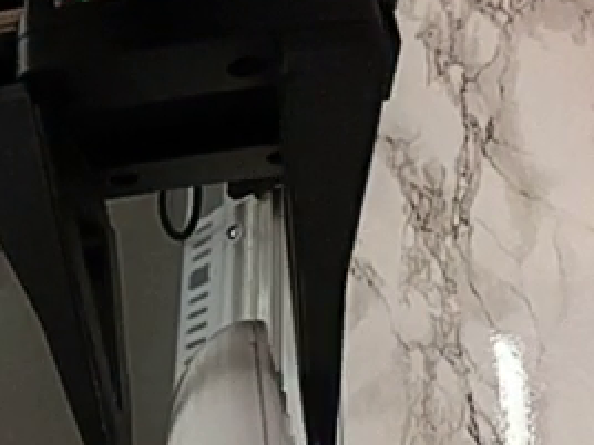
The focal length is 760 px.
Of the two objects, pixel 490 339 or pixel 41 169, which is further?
pixel 490 339

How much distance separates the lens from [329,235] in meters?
0.138

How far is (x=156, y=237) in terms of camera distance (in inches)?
22.04

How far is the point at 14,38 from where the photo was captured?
145 millimetres

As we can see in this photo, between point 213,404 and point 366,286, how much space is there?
285 millimetres

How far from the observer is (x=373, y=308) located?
396mm

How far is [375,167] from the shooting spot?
17.49 inches

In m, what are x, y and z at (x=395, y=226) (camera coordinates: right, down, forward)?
(0.053, 0.002, 0.413)

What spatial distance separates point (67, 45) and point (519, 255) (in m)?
0.268

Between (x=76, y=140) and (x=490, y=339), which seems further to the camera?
(x=490, y=339)

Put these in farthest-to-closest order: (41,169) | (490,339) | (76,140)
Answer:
1. (490,339)
2. (76,140)
3. (41,169)

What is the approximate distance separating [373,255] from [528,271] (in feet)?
0.313

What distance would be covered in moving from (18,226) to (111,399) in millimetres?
38

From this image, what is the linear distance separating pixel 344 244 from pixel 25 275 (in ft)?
0.193

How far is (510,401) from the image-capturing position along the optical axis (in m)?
0.320

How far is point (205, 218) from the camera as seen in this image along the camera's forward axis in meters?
0.529

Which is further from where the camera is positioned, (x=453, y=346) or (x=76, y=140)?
(x=453, y=346)

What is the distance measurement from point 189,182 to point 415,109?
0.277 meters

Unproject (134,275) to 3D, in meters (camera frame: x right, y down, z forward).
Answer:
(-0.121, 0.040, 0.558)

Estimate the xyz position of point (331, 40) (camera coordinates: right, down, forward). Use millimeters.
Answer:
(7, -33, 136)

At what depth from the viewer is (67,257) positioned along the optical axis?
134 mm

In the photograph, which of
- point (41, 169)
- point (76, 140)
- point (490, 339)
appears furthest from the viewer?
point (490, 339)

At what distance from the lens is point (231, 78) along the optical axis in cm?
14.8
